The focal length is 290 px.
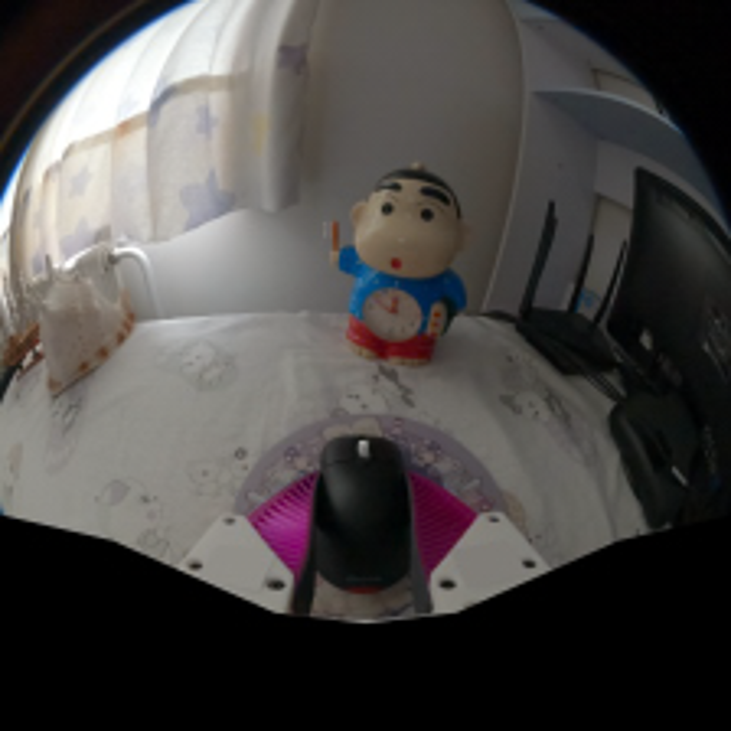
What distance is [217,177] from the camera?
15.56 inches

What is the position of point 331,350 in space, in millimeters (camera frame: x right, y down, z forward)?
(-43, -17, 350)

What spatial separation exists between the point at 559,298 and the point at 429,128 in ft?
1.88

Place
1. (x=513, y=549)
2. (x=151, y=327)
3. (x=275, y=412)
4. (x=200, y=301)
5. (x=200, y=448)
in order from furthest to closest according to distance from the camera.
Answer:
(x=200, y=301) > (x=151, y=327) > (x=275, y=412) > (x=200, y=448) > (x=513, y=549)

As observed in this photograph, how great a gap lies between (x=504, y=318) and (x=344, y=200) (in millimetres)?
374

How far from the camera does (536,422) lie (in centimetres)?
28.8

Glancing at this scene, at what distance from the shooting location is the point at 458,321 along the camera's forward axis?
1.435ft

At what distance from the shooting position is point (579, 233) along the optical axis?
53.4cm

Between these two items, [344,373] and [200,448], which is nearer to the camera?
[200,448]

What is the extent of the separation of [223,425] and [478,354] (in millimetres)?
328

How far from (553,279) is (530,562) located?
0.77 m

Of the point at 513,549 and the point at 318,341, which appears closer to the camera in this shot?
the point at 513,549

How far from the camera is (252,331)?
1.200 ft

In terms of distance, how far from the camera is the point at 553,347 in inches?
14.57

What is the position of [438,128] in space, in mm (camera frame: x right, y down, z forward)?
(144, -466, 402)

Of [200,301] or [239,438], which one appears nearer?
[239,438]

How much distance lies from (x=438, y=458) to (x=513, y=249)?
54.9cm

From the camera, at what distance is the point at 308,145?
1.353 ft

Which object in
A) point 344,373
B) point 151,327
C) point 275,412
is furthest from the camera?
point 151,327

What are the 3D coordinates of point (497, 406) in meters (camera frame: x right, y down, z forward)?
(0.152, 0.048, 0.303)

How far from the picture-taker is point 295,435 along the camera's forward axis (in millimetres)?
249

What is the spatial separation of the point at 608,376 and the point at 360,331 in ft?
1.48

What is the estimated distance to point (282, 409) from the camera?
272mm
